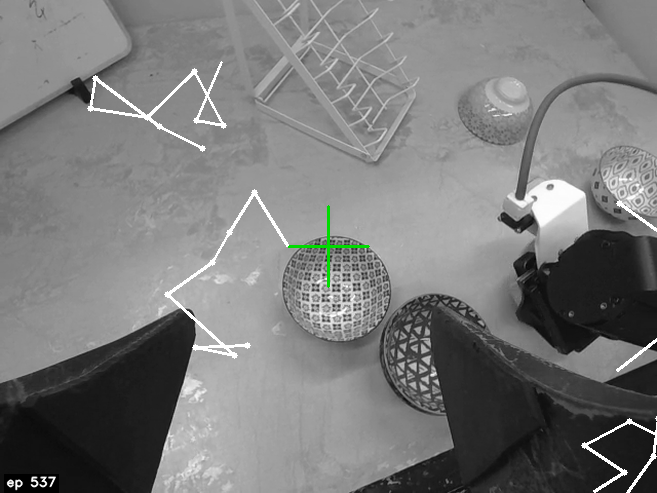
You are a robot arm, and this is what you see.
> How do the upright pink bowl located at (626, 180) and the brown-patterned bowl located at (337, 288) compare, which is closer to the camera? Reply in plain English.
The brown-patterned bowl is nearer the lens.
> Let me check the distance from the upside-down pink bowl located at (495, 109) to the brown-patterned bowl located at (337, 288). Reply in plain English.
I'd say 36.0 cm.
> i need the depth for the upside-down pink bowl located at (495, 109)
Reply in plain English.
Somewhere near 58.2 cm.
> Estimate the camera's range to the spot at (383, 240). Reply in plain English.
Maybe 51.7 cm.
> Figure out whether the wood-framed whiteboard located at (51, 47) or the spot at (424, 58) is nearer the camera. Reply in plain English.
the wood-framed whiteboard located at (51, 47)
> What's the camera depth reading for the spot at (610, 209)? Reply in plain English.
The camera is 54.8 cm from the spot at (610, 209).
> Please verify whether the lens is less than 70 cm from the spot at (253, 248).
Yes.
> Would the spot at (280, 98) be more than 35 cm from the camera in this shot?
Yes.
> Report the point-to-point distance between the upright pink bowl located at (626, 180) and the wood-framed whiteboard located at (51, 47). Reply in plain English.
Looks like 79.8 cm.
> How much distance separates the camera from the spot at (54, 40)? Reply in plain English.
I'd say 50.3 cm.
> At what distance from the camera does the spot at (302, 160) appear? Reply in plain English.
Approximately 55.1 cm.
